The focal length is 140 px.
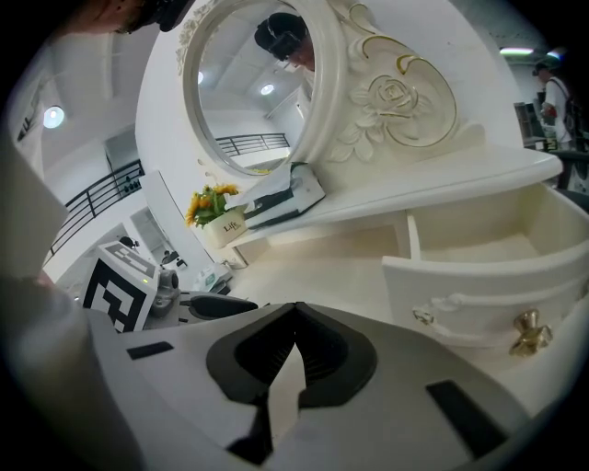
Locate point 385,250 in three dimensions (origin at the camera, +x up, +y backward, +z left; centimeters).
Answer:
(-2.2, -17.6, -12.6)

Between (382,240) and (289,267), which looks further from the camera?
(289,267)

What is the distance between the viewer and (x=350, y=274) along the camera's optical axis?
6.95 inches

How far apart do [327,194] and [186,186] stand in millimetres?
970

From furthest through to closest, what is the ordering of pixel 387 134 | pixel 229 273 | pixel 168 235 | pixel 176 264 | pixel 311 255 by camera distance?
pixel 176 264, pixel 168 235, pixel 229 273, pixel 311 255, pixel 387 134

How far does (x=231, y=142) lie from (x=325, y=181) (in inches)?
209.65

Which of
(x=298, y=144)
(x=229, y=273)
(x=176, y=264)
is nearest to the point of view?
(x=298, y=144)

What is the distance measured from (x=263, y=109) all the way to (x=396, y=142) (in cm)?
638.0

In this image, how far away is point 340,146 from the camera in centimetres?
20.0

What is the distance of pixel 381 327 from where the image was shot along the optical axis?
6.4 centimetres

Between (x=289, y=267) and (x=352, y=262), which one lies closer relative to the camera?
(x=352, y=262)

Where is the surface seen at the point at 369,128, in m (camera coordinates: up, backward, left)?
(0.158, -0.161, -0.109)

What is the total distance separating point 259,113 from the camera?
4.245 meters

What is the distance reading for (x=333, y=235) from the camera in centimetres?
30.0

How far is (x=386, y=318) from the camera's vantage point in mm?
102

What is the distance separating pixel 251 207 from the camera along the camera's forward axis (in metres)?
0.244

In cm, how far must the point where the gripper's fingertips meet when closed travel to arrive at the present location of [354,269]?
11.4

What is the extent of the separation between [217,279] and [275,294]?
0.724 feet

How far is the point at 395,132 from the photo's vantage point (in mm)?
143

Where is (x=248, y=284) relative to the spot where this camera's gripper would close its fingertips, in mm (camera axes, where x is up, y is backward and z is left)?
(-62, -195, 103)

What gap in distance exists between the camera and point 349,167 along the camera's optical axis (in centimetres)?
21.3

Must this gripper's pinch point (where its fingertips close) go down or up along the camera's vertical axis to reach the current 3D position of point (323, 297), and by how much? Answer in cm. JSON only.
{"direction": "down", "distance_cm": 2.7}

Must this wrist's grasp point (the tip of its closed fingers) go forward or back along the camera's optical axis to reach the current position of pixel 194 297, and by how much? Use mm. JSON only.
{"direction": "forward", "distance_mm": 41}

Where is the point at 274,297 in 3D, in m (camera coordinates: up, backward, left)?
(-0.103, -0.215, 0.034)

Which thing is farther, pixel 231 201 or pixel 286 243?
pixel 286 243

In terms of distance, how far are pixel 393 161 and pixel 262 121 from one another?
241.20 inches

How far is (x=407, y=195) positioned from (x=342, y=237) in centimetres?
18.6
